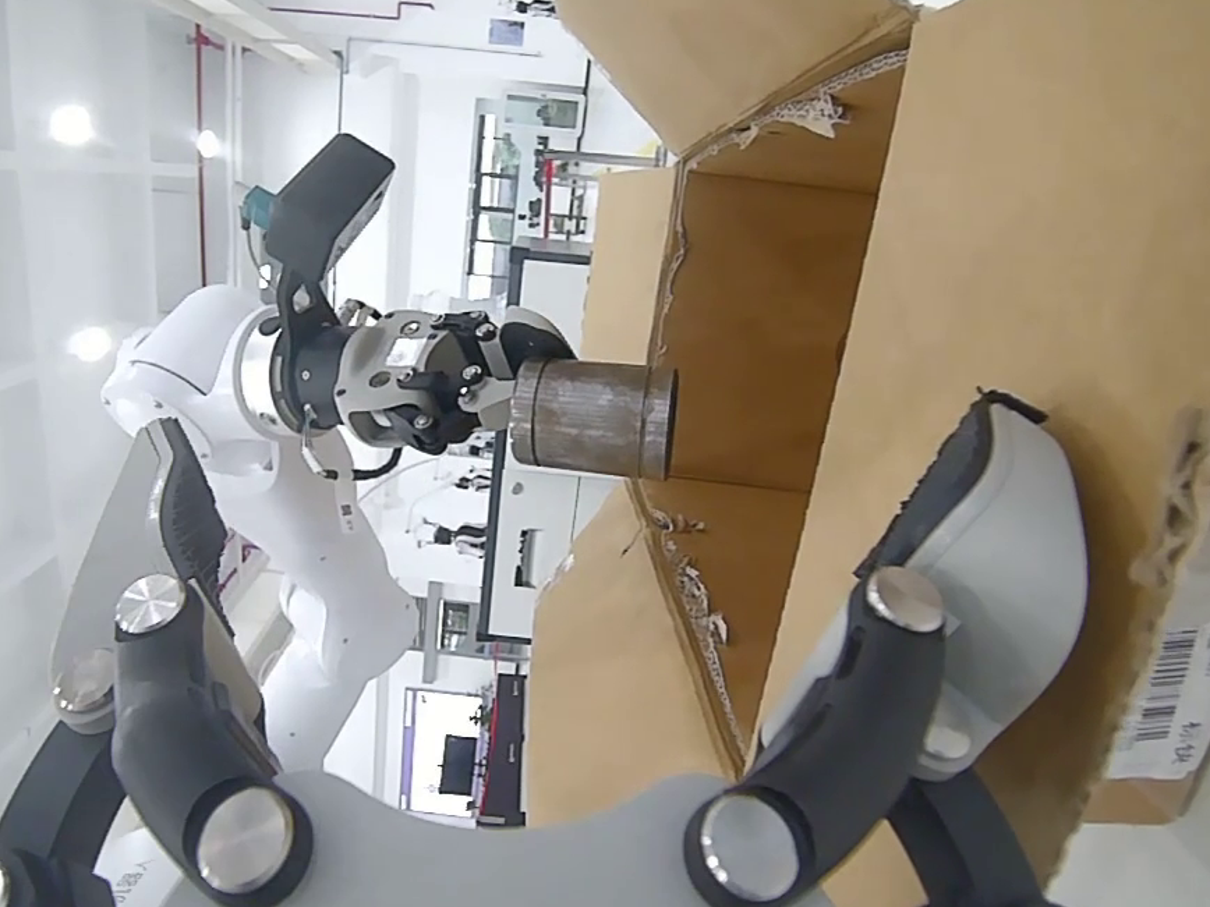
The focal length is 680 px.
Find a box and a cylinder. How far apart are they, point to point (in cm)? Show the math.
Box: at (1054, 190), depth ≈ 10.2 cm
Cylinder: at (576, 415), depth ≈ 30.3 cm
Gap in the image plane ≈ 7.8 cm
Depth gap = 30.3 - 10.2 = 20.1 cm
Distance = sqrt(gap in the image plane^2 + depth gap^2) = sqrt(7.8^2 + 20.1^2) = 21.6 cm
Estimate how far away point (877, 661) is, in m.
0.07
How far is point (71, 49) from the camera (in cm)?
394.7
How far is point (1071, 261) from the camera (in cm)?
9.7
